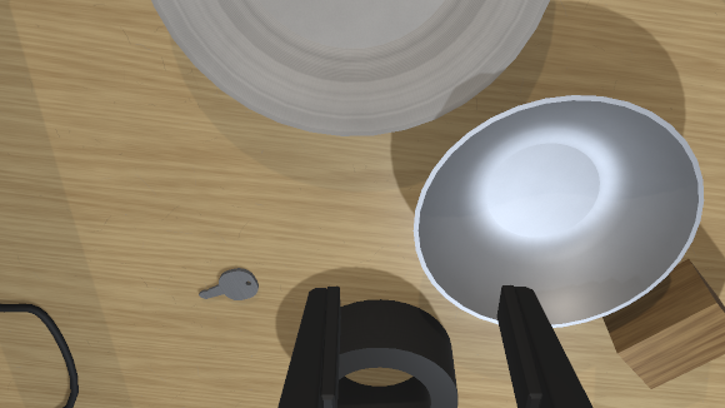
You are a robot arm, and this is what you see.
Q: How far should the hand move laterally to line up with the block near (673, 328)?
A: right by 0.194 metres
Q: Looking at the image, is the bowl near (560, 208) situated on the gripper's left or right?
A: right
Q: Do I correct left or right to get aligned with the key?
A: left
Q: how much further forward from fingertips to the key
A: about 0.256 metres
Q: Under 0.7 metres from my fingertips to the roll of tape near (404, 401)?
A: yes
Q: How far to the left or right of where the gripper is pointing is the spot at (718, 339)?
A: right by 0.227 metres
